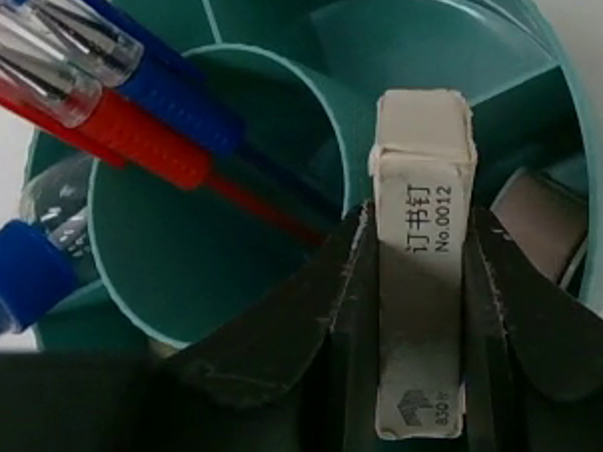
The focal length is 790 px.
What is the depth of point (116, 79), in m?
0.151
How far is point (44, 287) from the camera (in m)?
0.180
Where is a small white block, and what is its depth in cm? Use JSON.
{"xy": [420, 163], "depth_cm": 11.9}
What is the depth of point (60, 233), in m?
0.185
